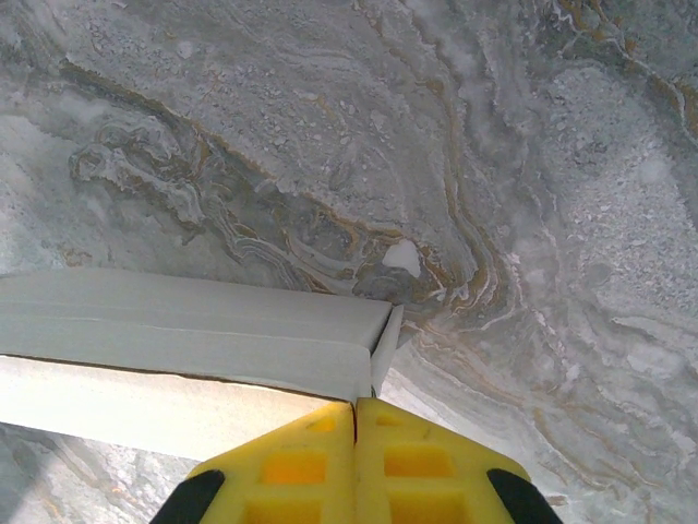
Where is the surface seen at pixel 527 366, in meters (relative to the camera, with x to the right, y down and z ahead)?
(0.093, 0.054, 0.222)

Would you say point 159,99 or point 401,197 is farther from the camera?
point 159,99

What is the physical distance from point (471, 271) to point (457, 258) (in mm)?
10

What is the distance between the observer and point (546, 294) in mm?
218

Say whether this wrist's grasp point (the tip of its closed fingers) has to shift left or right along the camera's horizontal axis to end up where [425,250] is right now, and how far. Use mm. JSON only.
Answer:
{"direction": "right", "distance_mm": 40}

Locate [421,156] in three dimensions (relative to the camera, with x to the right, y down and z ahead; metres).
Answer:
(0.038, -0.056, 0.227)

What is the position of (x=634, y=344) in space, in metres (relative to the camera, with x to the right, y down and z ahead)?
(0.141, 0.041, 0.210)

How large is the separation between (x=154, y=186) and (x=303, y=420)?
0.229 meters

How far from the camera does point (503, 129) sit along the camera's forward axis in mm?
217

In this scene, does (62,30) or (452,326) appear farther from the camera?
(62,30)

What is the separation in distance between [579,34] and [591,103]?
0.034m

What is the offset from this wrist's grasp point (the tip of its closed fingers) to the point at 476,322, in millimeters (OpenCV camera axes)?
(66, -3, 133)

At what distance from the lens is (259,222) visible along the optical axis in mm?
250

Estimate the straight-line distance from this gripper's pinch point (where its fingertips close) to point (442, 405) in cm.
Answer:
15.5

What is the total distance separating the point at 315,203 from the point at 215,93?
90 mm

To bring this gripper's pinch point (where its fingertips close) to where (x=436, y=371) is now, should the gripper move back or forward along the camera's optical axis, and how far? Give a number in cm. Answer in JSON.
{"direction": "forward", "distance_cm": 14.0}

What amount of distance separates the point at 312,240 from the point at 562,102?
0.147 meters

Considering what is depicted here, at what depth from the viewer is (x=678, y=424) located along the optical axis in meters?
0.208

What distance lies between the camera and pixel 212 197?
25.6cm

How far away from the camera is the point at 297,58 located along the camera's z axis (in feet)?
0.780

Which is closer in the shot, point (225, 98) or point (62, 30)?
point (225, 98)

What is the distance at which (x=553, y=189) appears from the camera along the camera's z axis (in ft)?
0.700

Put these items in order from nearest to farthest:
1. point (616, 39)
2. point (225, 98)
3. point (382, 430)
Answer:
point (382, 430) < point (616, 39) < point (225, 98)

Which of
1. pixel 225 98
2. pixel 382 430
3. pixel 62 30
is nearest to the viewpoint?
pixel 382 430

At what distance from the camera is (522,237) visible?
0.716 feet

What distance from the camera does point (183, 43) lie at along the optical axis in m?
0.253

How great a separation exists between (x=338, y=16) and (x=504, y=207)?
137 mm
